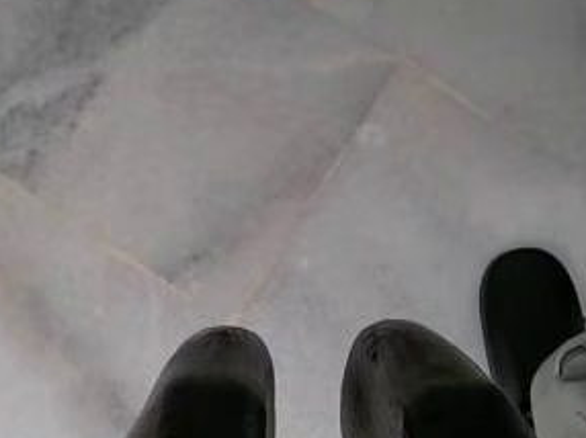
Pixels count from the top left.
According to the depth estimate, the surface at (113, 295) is 70 centimetres from the camera.
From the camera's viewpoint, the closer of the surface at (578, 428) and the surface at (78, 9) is the surface at (578, 428).
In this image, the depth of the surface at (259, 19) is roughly 68 centimetres.
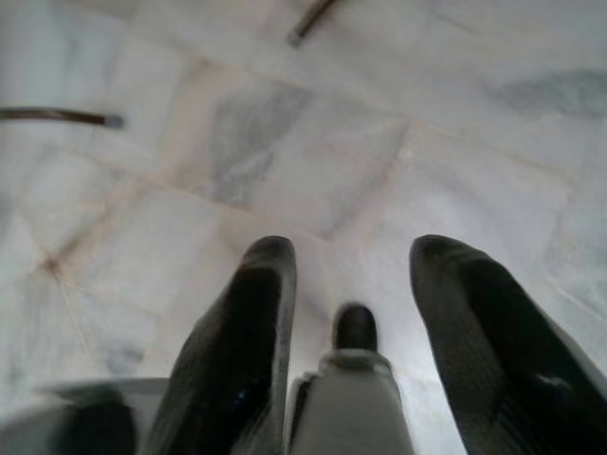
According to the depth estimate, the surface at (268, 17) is 74 centimetres from the camera.
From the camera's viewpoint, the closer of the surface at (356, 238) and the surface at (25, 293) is the surface at (356, 238).
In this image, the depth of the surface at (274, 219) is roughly 67 centimetres.
